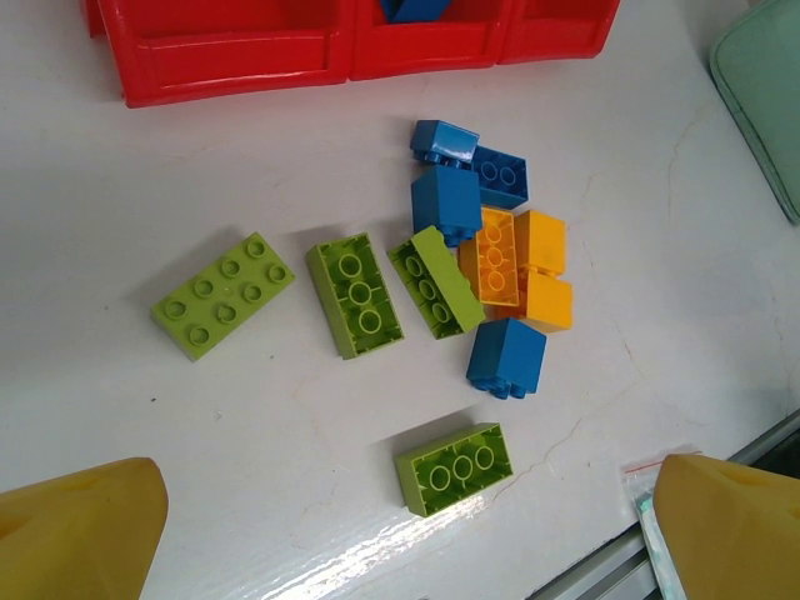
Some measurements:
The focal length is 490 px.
Is the studs-up green brick at [201, 313] narrow enough to grasp if the fingers open to 0.05 m? (Y/N)
Answer: Y.
Given the big blue brick at [506, 359], is the studs-up green brick at [201, 313] left or right of it in the image?
Answer: left
